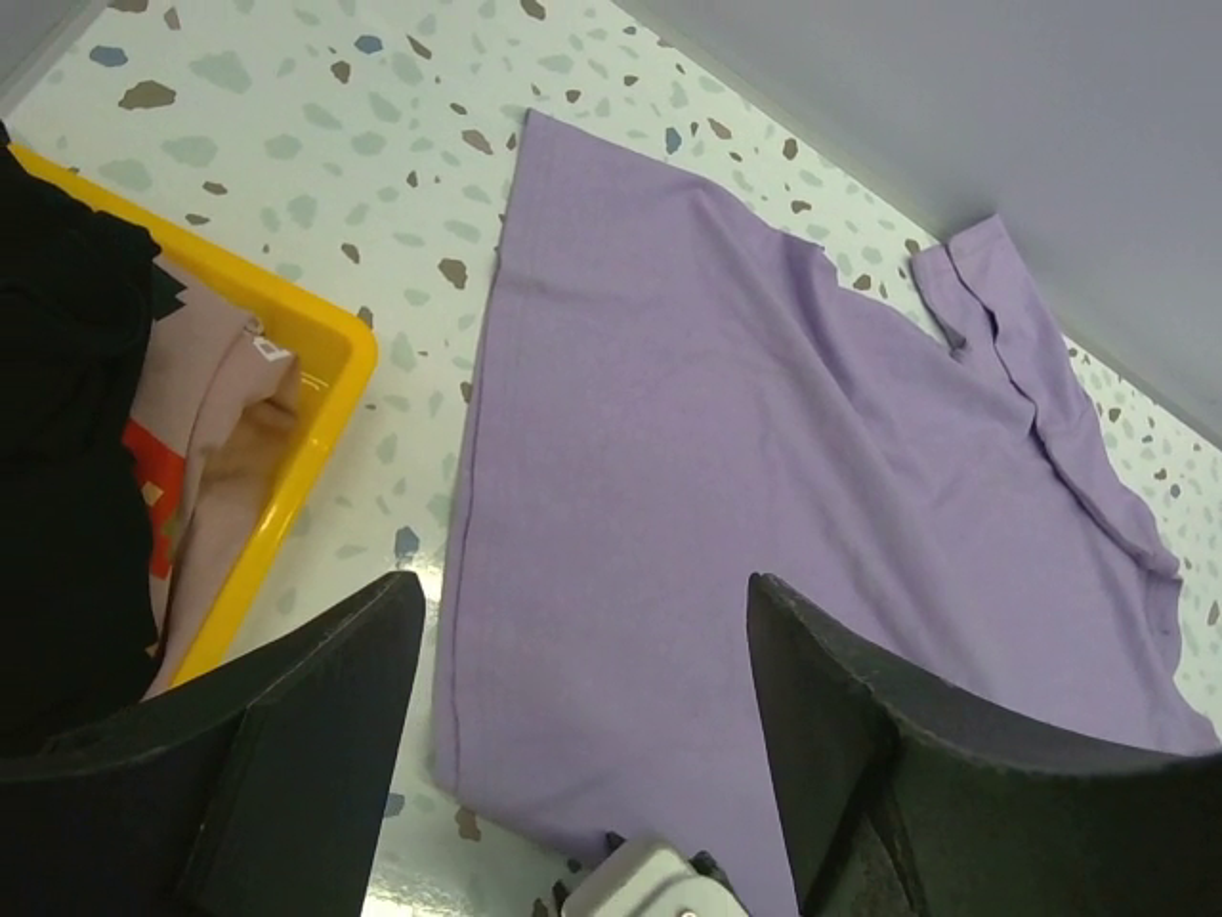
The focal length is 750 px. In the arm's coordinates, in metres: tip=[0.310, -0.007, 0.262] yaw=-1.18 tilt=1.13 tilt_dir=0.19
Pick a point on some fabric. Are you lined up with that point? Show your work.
Fabric: at (214, 409)
Going straight down, the gripper lands at: (404, 624)
Offset right in the picture ≈ -0.088 m
Offset up in the picture ≈ 0.077 m
Picture right, in the arm's axes = (cos(yaw), sin(yaw)) = (cos(-1.18), sin(-1.18)) = (0.381, -0.925)
Picture up, in the arm's axes = (-sin(yaw), cos(yaw)) = (0.925, 0.381)
Move = offset right * picture right + offset up * picture up = -0.088 * (0.381, -0.925) + 0.077 * (0.925, 0.381) = (0.038, 0.111) m
Goal = tip + move = (0.310, -0.007) + (0.038, 0.111) = (0.348, 0.104) m
Length of the move = sqrt(0.038^2 + 0.111^2) = 0.117 m
Lined up (within 0.02 m)? 0.117 >= 0.02, so no
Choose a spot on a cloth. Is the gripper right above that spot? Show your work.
Cloth: at (697, 419)
Going straight down, the gripper lands at: (404, 624)
Offset right in the picture ≈ 0.171 m
Offset up in the picture ≈ 0.130 m
Picture right, in the arm's axes = (cos(yaw), sin(yaw)) = (cos(-1.18), sin(-1.18)) = (0.381, -0.925)
Picture up, in the arm's axes = (-sin(yaw), cos(yaw)) = (0.925, 0.381)
Move = offset right * picture right + offset up * picture up = 0.171 * (0.381, -0.925) + 0.130 * (0.925, 0.381) = (0.185, -0.109) m
Goal = tip + move = (0.310, -0.007) + (0.185, -0.109) = (0.495, -0.116) m
Length of the move = sqrt(0.185^2 + (-0.109)^2) = 0.215 m
Lined up (within 0.02 m)? 0.215 >= 0.02, so no
